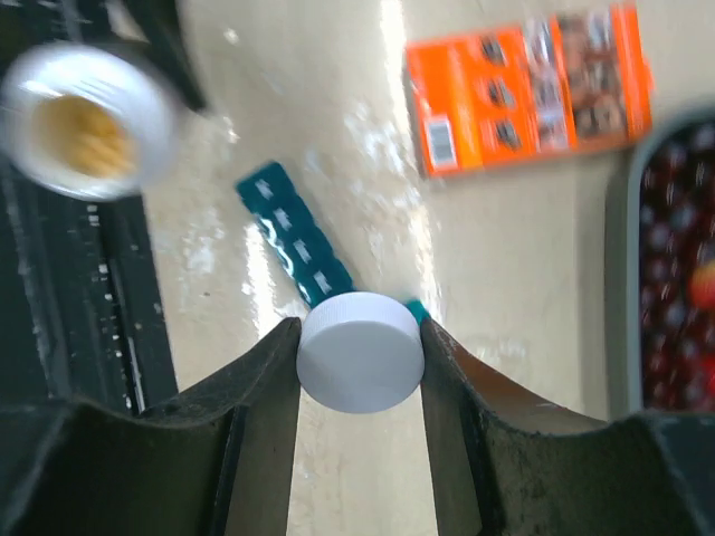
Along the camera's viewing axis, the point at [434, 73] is 32.4 cm out.
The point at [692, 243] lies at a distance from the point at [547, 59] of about 16.8 cm.
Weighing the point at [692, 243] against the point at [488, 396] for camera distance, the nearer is the point at [488, 396].
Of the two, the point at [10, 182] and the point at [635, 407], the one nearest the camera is the point at [635, 407].
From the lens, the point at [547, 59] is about 32.3 cm away.
